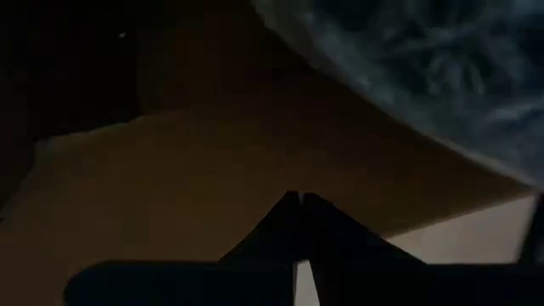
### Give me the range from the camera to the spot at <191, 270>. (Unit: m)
The spot at <191, 270> sits about 0.034 m away.

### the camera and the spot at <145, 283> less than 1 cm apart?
nope

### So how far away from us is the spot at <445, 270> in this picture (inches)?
It's about 1.3 in away.

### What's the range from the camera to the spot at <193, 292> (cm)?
It's 3.5 cm away.

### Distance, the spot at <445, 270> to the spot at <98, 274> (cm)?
It comes to 4.3 cm.

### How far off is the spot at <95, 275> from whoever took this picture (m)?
The camera is 0.034 m from the spot at <95, 275>.

